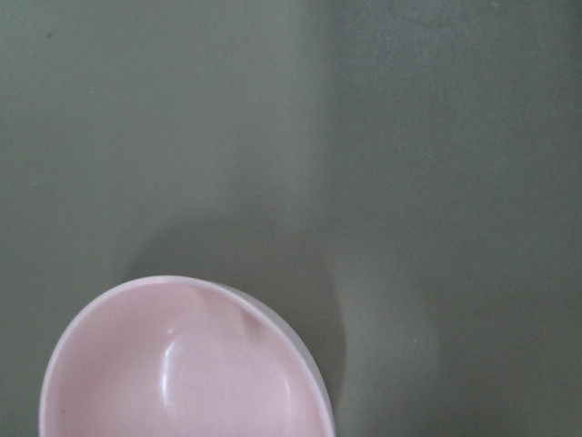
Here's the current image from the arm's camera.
Tell me the distance between the spot at (529, 31) and the spot at (566, 248).
A) 2.6 cm
B) 5.0 cm
C) 18.5 cm
D) 9.7 cm
D) 9.7 cm
please estimate depth for the spot at (566, 248)
A) 10.7 cm
B) 17.9 cm
B) 17.9 cm
Find the depth of the spot at (170, 116).
A) 51.5 cm
B) 23.6 cm
B) 23.6 cm
Which is further off, the spot at (11, 106) or the spot at (249, 65)?
A) the spot at (249, 65)
B) the spot at (11, 106)
B) the spot at (11, 106)
